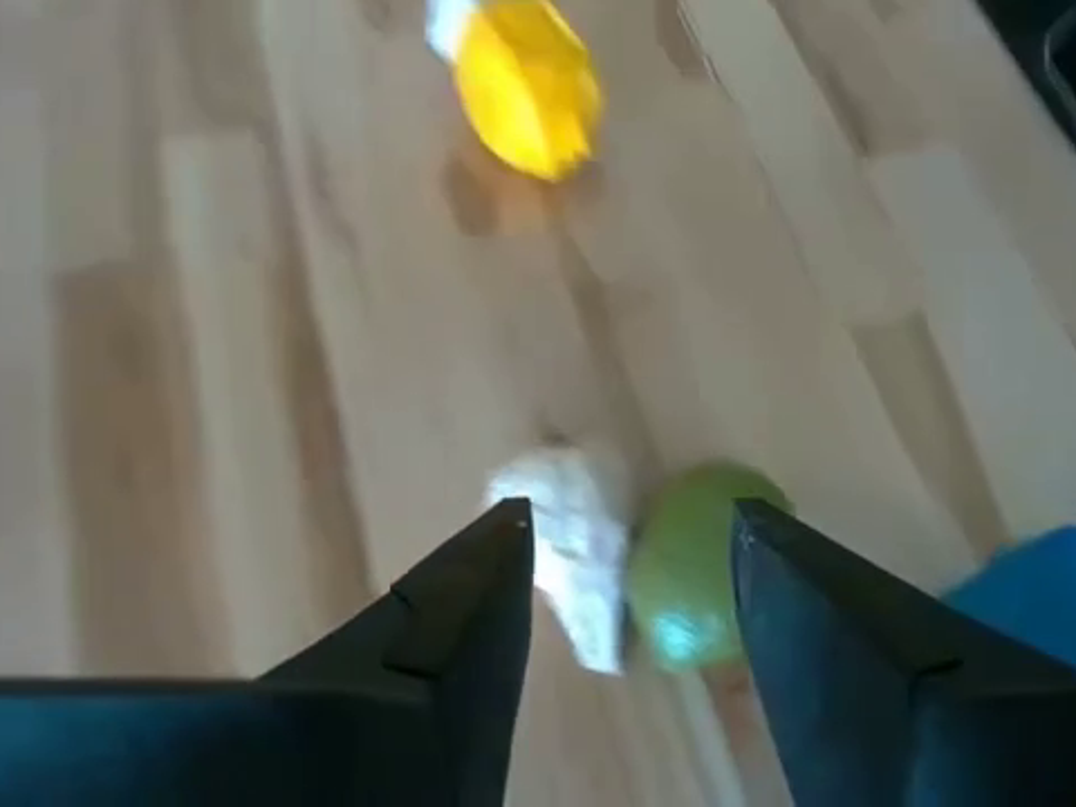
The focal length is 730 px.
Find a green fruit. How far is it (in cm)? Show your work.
Location: (700, 566)
Edges: (664, 666), (731, 463)
Apparent size = √((731 − 664)² + (666 − 463)²) = 214 px
Physical size ≈ 6.0 cm
Distance = focal length × physical size ÷ apparent size = 730 × 6.0 ÷ 214 = 20.5 cm
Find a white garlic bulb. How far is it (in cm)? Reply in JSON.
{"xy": [559, 534], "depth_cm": 19.6}
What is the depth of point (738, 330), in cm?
26.3
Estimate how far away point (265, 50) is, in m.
0.296
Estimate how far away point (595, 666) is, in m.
0.216
